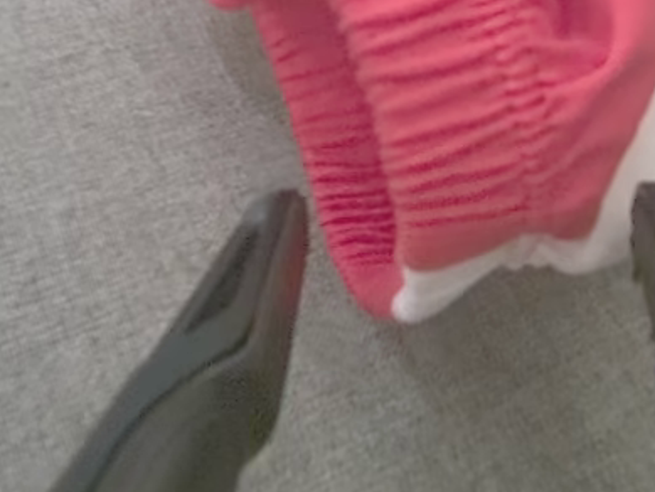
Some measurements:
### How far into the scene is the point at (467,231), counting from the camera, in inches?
3.7 in

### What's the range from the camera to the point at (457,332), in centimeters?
13.4 cm

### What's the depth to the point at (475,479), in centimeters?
12.6 cm

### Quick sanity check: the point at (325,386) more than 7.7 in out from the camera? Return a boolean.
false

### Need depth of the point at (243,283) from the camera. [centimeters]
9.2 cm

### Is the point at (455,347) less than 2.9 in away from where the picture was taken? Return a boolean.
false

